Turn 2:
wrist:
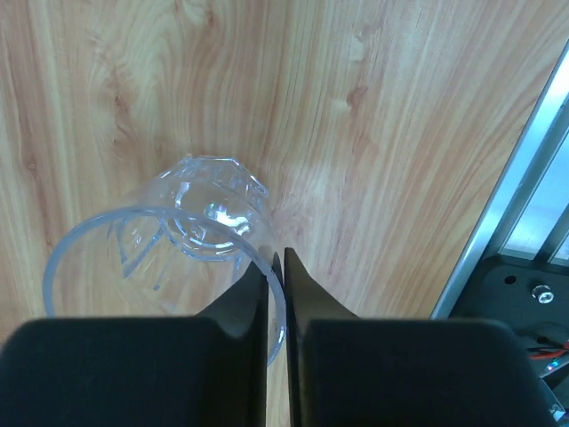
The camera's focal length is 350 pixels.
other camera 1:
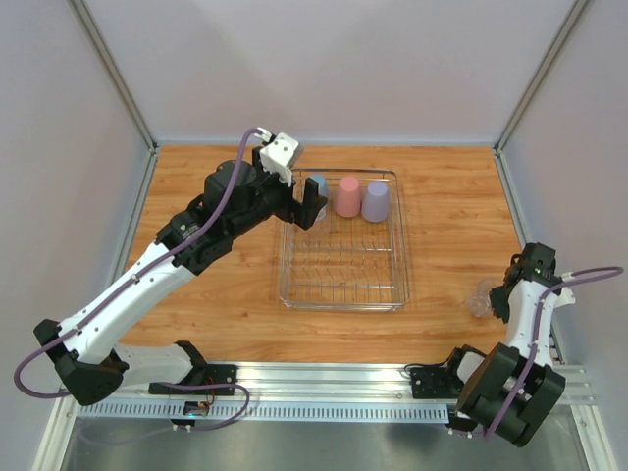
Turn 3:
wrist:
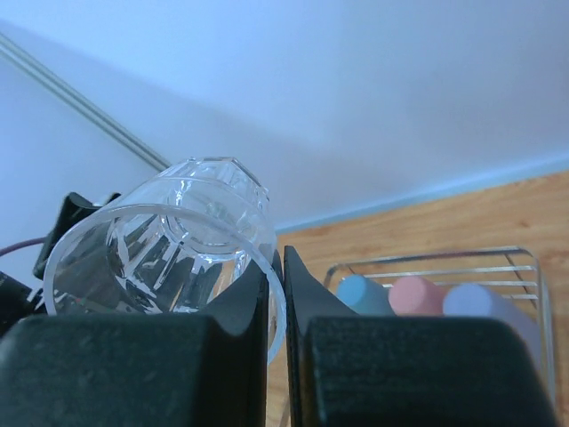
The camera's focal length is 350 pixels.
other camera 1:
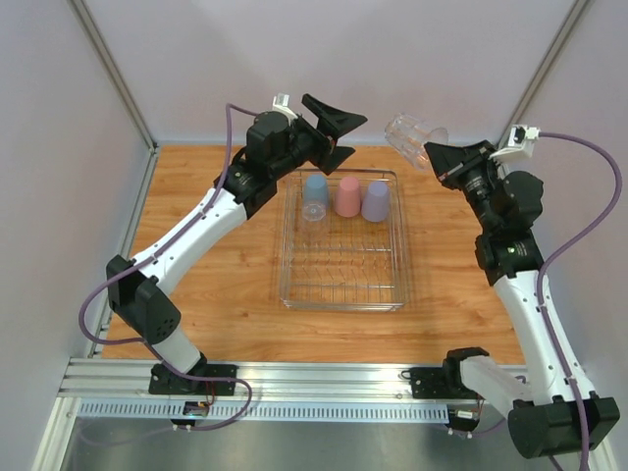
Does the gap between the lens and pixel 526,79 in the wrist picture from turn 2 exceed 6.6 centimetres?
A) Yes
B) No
A)
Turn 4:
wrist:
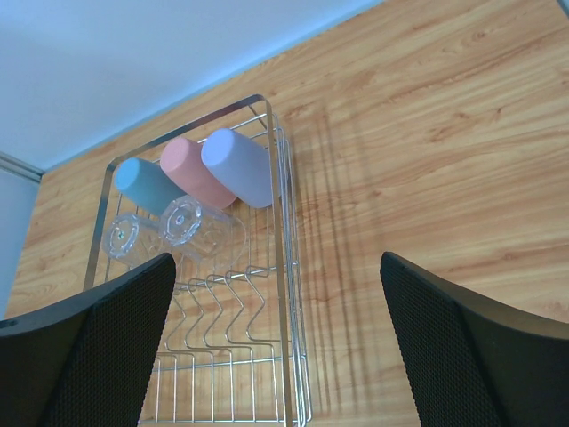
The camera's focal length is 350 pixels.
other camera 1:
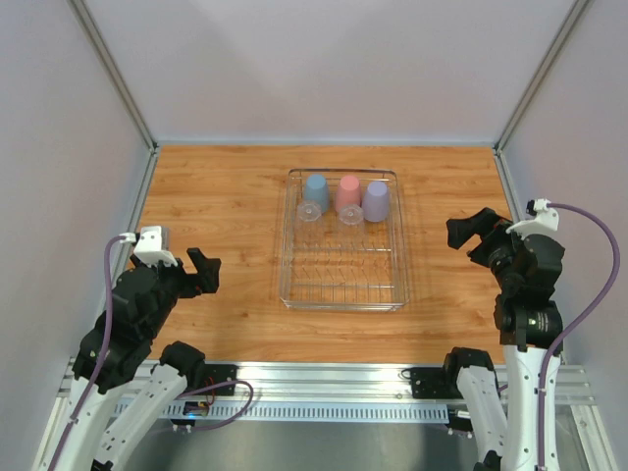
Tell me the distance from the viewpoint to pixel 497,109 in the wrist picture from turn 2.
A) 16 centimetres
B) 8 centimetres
A)
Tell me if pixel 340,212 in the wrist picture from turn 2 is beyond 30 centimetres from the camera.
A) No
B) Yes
A)
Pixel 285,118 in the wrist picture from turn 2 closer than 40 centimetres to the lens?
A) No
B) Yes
B)
